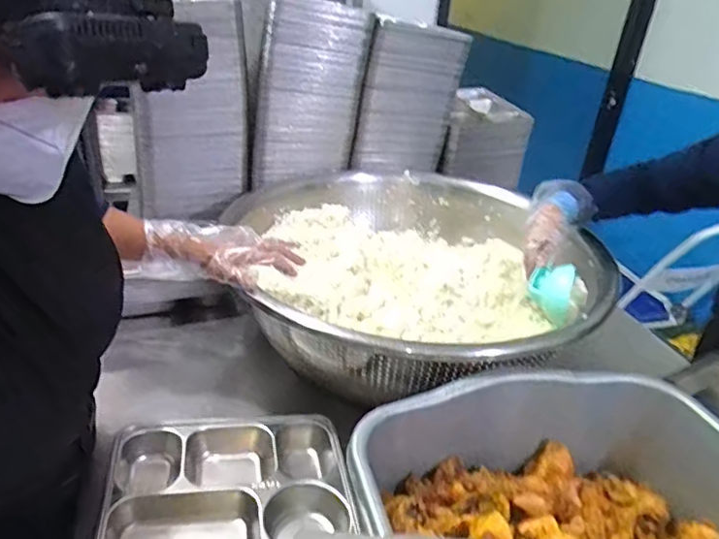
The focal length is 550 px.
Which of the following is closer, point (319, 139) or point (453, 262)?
point (453, 262)

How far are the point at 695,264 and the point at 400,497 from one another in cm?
215.7

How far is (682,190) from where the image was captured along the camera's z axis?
3.357 feet

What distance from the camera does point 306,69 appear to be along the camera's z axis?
4.066 feet

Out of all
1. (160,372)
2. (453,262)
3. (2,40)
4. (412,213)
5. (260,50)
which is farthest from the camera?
(412,213)

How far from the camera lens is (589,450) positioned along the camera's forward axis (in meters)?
0.768

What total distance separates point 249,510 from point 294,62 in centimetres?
94.4

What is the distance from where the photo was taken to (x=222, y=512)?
0.649m

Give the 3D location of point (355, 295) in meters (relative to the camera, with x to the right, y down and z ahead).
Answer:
(-0.007, 0.044, 0.944)

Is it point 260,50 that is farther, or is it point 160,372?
point 260,50

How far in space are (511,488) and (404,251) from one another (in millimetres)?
511

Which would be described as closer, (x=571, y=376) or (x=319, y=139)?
(x=571, y=376)

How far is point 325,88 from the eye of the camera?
4.153ft

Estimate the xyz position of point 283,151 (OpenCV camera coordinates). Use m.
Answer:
(-0.174, -0.271, 1.269)

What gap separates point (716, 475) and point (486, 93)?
124.4 centimetres

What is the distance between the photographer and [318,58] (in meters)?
1.247

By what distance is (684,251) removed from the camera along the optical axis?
2.306m

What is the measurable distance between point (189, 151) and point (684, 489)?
1.098 meters

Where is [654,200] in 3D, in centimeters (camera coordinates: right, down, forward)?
(54.6, -12.8, 104.0)

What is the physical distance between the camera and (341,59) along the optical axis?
49.09 inches

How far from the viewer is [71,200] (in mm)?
458

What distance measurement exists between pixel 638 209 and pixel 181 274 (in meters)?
0.833

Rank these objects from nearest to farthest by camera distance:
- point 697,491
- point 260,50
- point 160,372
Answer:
1. point 697,491
2. point 160,372
3. point 260,50
